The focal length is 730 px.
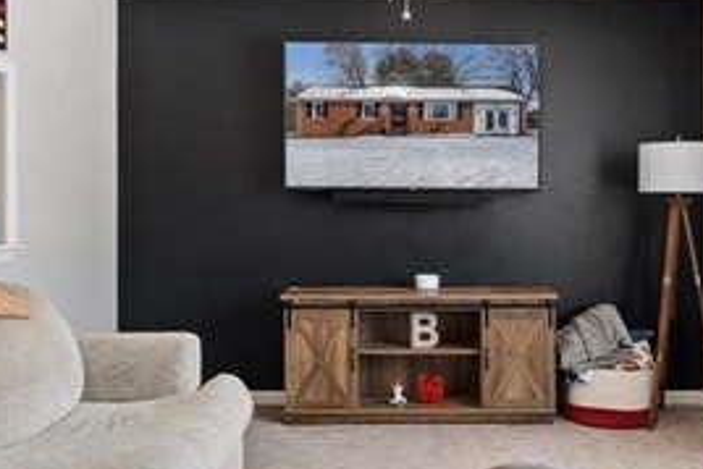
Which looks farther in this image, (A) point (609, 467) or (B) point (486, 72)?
(B) point (486, 72)

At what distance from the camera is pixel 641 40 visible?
4.37 meters

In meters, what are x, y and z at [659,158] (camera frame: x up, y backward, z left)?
(0.42, -3.90, -1.71)

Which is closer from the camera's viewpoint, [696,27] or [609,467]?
[609,467]

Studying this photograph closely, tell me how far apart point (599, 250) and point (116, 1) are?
335 cm

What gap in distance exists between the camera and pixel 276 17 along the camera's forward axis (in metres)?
4.51

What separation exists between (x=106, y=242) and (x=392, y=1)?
2.26 metres

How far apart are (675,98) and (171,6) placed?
3162 mm

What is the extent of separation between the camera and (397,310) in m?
4.30

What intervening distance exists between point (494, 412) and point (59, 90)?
2880 millimetres

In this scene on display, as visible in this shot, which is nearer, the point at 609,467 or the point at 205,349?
the point at 609,467

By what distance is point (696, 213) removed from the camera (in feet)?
14.5

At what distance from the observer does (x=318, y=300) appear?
409 cm

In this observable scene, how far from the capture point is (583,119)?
174 inches

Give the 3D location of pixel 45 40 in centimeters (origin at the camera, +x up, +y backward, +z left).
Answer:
(97, -373, 150)

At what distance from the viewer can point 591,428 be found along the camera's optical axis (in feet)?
13.0

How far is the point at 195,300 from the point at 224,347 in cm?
34

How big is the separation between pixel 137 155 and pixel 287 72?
3.53 feet

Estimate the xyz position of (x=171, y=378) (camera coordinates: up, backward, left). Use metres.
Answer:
(-0.57, -2.98, 0.70)

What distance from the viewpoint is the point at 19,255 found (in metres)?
3.52

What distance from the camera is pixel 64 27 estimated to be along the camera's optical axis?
12.9 ft
